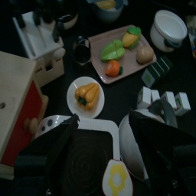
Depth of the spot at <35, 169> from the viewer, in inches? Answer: 2.7 in
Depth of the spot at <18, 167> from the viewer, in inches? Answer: 2.7 in
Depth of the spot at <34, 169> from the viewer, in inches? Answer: 2.7 in
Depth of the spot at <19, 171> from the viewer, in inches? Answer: 2.7 in
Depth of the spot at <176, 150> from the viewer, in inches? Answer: 2.8 in
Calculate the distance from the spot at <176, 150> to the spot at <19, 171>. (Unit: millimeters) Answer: 93 mm
